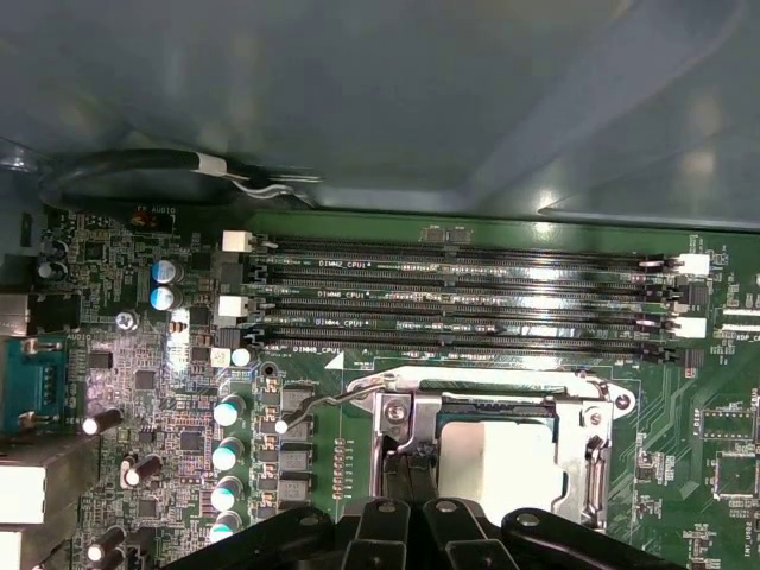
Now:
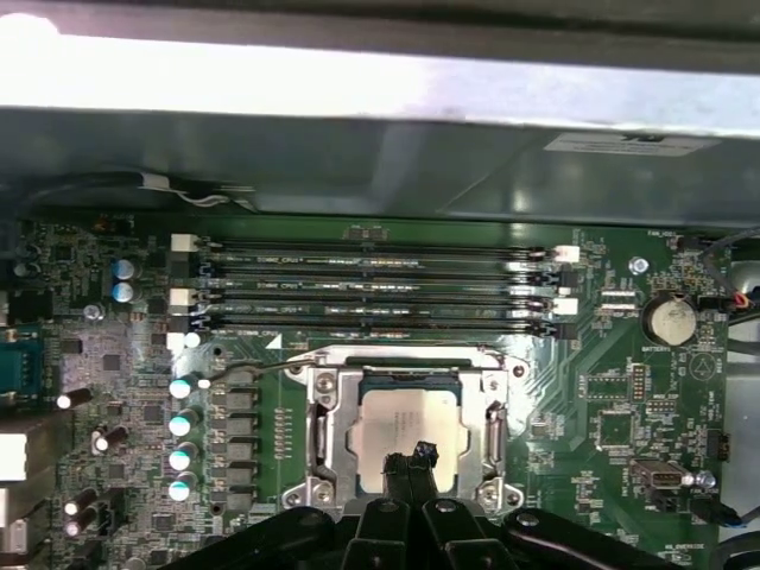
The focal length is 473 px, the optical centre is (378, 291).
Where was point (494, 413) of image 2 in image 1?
[595, 452]
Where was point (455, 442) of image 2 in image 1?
[549, 486]
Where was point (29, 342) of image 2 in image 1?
[51, 354]
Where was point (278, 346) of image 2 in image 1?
[340, 366]
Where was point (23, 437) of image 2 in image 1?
[41, 471]
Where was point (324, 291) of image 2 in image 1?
[396, 302]
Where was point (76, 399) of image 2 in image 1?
[104, 422]
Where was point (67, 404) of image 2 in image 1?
[93, 428]
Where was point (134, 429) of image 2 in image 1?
[169, 459]
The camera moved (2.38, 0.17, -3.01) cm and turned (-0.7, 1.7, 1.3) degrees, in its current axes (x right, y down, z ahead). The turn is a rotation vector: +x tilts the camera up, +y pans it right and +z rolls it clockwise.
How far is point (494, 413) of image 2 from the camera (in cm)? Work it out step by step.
Same point in image 1: (595, 452)
Lens distortion: small
Corrected for the turn = (595, 452) rotated by (0.7, -1.7, -1.3) degrees = (581, 439)
Disparity in x = 581 - 494 = 87 px
Pixels from centre = 581 - 378 = 203 px
Depth = (focal length · move right - pixels from centre · move ahead) / disparity = (473 · 2.38 - 203 · (-3.01)) / 87 = (1125.74 - (-611.03)) / 87 = 1736.77 / 87 = 20.0 cm
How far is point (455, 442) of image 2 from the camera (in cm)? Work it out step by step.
Same point in image 1: (549, 486)
Lens distortion: small
Corrected for the turn = (549, 486) rotated by (0.7, -1.7, -1.3) degrees = (537, 474)
Disparity in x = 537 - 455 = 82 px
Pixels from centre = 537 - 378 = 159 px
Depth = (focal length · move right - pixels from centre · move ahead) / disparity = (473 · 2.38 - 159 · (-3.01)) / 82 = (1125.74 - (-478.59)) / 82 = 1604.33 / 82 = 19.6 cm
